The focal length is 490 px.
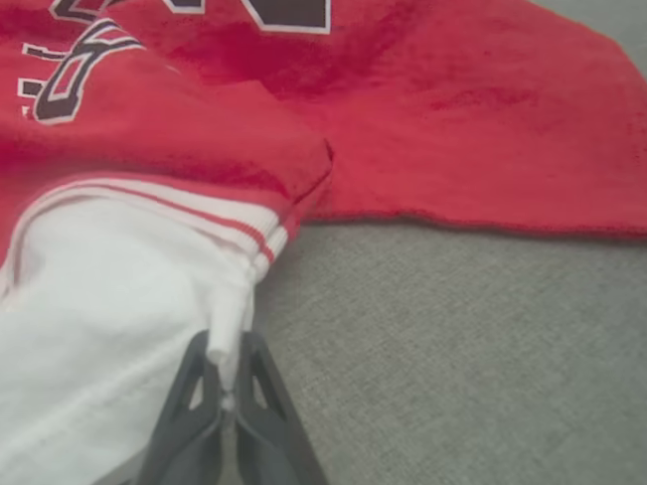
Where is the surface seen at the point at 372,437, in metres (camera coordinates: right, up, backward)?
(0.013, -0.052, -0.133)

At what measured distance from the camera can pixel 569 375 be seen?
15.5cm

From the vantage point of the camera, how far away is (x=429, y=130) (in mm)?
217

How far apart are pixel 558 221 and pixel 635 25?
0.674 ft

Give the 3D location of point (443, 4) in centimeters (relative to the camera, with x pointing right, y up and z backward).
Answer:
(5.2, 10.5, -23.6)

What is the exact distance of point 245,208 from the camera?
0.129m

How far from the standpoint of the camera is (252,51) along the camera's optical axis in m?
0.215

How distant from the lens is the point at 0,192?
0.161 m

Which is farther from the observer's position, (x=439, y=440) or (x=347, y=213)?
(x=347, y=213)

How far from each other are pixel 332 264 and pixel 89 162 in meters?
0.086

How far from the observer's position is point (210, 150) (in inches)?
5.56

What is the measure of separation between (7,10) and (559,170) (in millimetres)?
240

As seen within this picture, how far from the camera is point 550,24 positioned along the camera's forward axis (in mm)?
242

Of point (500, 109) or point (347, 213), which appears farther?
point (500, 109)

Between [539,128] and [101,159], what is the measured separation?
0.562ft

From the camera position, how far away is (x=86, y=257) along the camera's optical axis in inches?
4.18

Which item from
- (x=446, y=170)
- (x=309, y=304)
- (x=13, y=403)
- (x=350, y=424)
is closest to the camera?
(x=13, y=403)

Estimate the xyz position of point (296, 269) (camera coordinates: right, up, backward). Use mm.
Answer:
(-10, -9, -168)

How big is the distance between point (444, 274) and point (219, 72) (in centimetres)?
12.5

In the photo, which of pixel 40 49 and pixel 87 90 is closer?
pixel 87 90

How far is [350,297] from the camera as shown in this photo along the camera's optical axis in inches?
6.41

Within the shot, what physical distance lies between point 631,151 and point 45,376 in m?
0.221

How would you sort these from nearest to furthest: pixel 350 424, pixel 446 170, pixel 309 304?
pixel 350 424 < pixel 309 304 < pixel 446 170
